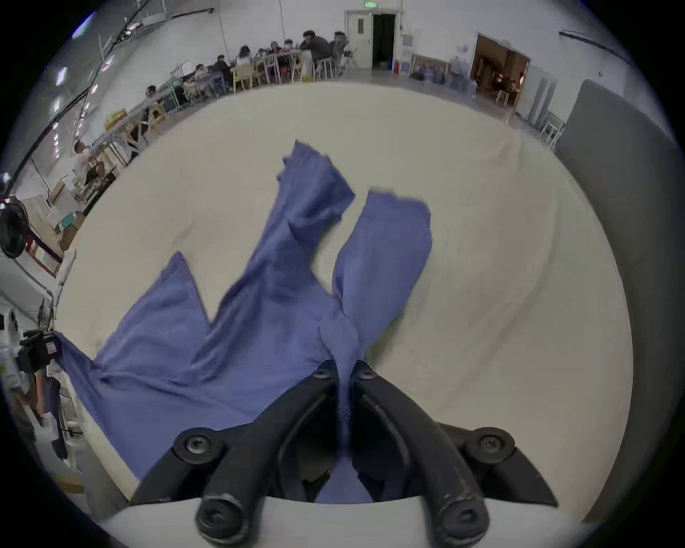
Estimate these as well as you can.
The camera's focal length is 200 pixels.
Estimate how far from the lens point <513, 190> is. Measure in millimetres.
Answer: 426
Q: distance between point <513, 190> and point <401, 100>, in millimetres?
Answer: 481
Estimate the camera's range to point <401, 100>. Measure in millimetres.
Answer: 525
